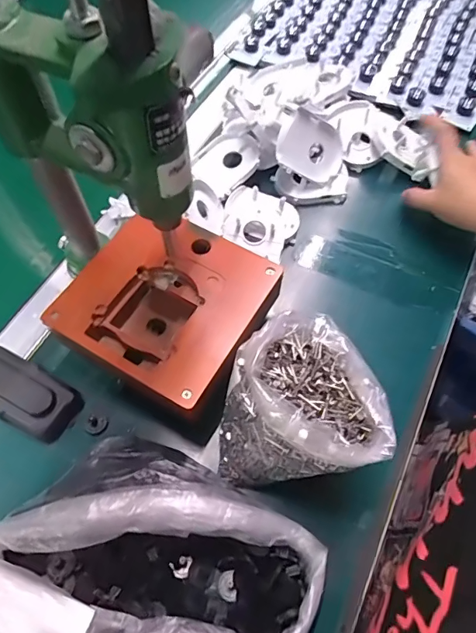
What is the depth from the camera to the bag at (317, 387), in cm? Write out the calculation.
Edge pixels: (218, 436), (396, 436)
Real span across the line of sight ≈ 14.0 cm
Apparent span = 396 − 218 = 178 px
Focal length ≈ 440 px
Distance = focal length × real span / apparent span = 440 × 14.0 / 178 = 34.6 cm
